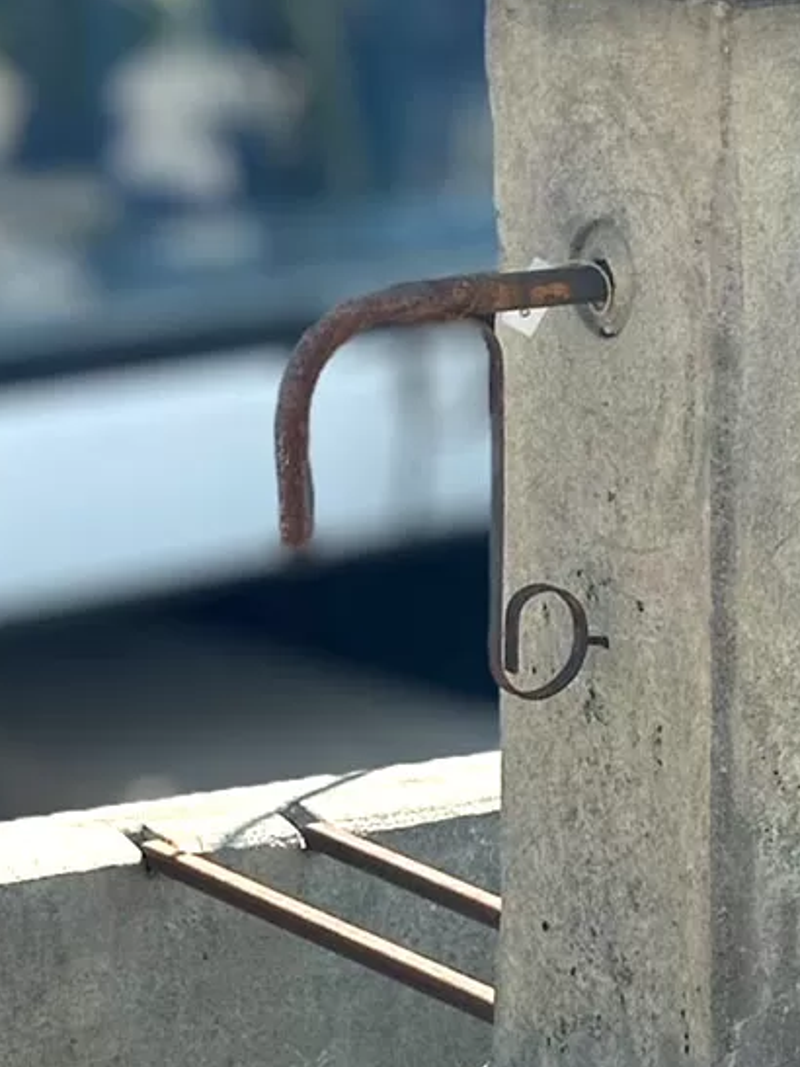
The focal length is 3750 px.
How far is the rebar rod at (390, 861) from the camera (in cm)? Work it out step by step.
Endpoints: (282, 816), (501, 915)
True size ≈ 25.0 cm
Size in pixels = √((501 − 282)² + (915 − 816)²) = 240 px
Distance from the camera = focal length × true size ÷ size in pixels = 3750 × 25.0 ÷ 240 = 390.6 cm
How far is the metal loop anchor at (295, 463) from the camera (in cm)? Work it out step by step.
Endpoints: (533, 268), (533, 702)
True size ≈ 36.7 cm
Size in pixels = 702 − 268 = 434 px
Distance from the camera = focal length × true size ÷ size in pixels = 3750 × 36.7 ÷ 434 = 317.1 cm
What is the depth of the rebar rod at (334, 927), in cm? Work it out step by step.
Endpoints: (135, 842), (495, 1008)
True size ≈ 40.0 cm
Size in pixels = √((495 − 135)² + (1008 − 842)²) = 396 px
Distance from the camera = focal length × true size ÷ size in pixels = 3750 × 40.0 ÷ 396 = 378.8 cm
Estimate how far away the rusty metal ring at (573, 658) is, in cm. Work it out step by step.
Endpoints: (543, 582), (543, 702)
True size ≈ 10.7 cm
Size in pixels = 702 − 582 = 120 px
Distance from the camera = focal length × true size ÷ size in pixels = 3750 × 10.7 ÷ 120 = 334.4 cm
